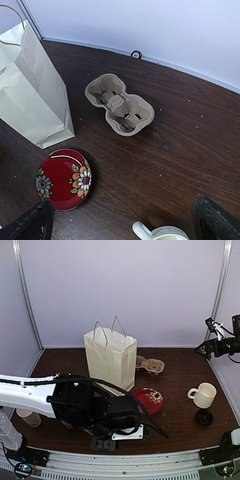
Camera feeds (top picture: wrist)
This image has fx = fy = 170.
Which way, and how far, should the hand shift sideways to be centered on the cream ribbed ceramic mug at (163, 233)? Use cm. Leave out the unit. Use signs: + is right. +6.9
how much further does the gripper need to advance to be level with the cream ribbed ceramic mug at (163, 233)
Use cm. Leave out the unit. 7.4
